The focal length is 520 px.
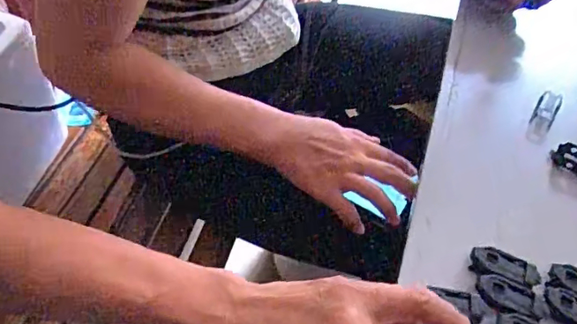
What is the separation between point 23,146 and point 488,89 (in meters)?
0.517

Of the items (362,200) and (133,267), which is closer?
(133,267)

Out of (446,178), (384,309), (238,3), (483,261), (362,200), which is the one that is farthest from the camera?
(238,3)

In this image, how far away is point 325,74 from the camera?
0.800m

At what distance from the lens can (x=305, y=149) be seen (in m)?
0.490

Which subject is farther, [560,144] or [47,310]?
[560,144]

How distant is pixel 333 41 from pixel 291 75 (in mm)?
82

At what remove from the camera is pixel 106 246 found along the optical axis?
34.5 cm

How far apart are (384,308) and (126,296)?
162mm

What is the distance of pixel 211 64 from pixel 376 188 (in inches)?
9.11

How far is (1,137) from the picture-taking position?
1.879 ft

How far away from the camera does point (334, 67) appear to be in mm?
796

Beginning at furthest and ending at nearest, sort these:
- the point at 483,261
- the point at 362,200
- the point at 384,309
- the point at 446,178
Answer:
the point at 362,200 > the point at 446,178 > the point at 483,261 > the point at 384,309

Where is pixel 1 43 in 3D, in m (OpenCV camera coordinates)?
(-0.338, -0.140, 0.607)

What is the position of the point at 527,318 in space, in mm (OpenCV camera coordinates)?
(167, 110, 362)

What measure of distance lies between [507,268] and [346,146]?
18.5 cm

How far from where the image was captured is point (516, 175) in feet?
1.504

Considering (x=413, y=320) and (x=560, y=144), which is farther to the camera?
(x=560, y=144)

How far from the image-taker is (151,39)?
53.9 cm

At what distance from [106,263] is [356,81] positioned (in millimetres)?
560

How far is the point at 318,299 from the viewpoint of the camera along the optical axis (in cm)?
30.6

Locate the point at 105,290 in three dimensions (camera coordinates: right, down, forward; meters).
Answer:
(-0.117, 0.082, 0.329)

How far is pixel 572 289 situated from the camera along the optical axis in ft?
1.237
